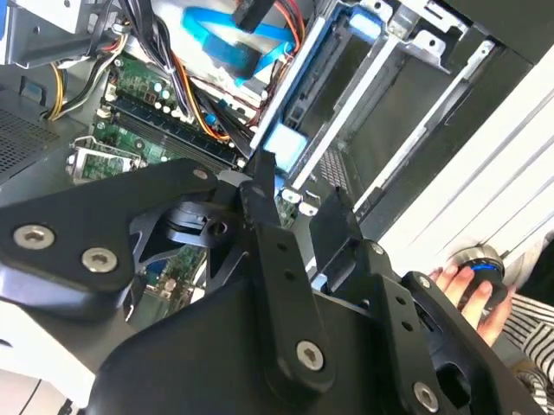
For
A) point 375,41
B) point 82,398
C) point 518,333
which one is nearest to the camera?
point 82,398

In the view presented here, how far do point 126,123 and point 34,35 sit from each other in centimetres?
14.2

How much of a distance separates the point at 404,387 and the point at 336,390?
1.4cm

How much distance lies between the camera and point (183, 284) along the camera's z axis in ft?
1.533

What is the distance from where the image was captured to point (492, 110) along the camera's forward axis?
0.182m

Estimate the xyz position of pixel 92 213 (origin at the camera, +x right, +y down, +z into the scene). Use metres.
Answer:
(-0.042, 0.002, 0.077)

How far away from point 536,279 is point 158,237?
80.7 centimetres

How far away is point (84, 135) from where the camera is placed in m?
0.364

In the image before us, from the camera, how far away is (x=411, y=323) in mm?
87

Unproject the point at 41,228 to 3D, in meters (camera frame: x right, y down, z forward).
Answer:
(-0.047, 0.005, 0.068)

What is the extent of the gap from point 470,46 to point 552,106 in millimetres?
256

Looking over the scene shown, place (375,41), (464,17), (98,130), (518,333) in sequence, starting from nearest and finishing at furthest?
1. (464,17)
2. (375,41)
3. (98,130)
4. (518,333)

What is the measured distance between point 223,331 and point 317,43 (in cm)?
17.8

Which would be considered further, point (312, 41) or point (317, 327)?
point (312, 41)

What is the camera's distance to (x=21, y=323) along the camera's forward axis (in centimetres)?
6.3

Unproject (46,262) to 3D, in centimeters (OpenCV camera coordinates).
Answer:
(-4.2, 1.0, 6.2)

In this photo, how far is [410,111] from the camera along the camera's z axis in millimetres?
255

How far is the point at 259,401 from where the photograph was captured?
60 mm

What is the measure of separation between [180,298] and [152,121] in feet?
0.774

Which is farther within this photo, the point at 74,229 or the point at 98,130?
the point at 98,130

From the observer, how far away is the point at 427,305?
111 mm

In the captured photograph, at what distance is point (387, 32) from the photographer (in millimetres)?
182

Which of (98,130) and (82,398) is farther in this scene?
(98,130)
